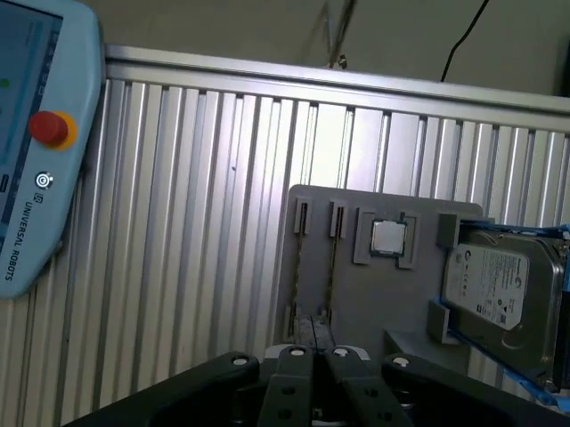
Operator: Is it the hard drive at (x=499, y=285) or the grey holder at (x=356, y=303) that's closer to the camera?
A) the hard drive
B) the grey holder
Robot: A
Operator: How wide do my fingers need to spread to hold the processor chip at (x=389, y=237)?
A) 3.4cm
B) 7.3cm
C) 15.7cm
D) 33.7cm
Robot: A
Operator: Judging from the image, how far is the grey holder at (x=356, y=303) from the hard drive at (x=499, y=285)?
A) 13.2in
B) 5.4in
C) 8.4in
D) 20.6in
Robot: B
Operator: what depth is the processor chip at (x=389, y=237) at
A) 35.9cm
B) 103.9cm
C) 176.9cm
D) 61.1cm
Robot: A
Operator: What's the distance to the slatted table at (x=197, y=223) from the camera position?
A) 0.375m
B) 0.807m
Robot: A
